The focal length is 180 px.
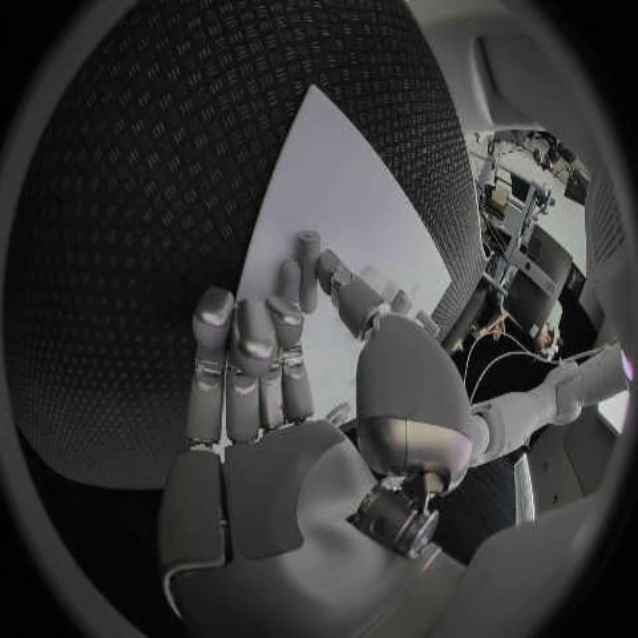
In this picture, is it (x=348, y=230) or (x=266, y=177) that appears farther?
(x=348, y=230)

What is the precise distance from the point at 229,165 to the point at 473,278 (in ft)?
2.21

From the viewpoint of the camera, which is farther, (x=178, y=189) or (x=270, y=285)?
(x=270, y=285)

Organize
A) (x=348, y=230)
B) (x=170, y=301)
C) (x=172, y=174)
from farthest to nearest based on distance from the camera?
(x=348, y=230) → (x=170, y=301) → (x=172, y=174)

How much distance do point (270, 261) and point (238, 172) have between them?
0.05m

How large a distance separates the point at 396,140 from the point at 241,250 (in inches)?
5.47

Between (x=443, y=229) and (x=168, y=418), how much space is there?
15.53 inches

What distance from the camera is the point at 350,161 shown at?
104 millimetres

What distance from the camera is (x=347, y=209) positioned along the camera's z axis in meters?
0.12

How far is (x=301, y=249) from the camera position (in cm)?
11.6

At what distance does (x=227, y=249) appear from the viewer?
0.333ft

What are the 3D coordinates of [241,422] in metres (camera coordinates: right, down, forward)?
(-0.036, 0.041, 0.078)

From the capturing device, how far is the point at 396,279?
0.647 feet

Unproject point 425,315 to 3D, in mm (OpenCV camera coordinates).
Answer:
(182, -3, 258)

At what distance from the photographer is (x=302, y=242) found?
0.11m

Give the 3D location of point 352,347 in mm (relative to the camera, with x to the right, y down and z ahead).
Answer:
(49, 30, 223)

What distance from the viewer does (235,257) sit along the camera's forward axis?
0.11m

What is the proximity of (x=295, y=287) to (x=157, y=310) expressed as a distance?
99mm

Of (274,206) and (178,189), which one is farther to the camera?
(274,206)

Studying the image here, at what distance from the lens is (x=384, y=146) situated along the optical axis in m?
0.11

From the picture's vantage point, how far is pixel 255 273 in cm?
11.6

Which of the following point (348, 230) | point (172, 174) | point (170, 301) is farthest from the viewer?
point (348, 230)

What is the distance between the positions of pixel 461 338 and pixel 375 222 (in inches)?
63.60
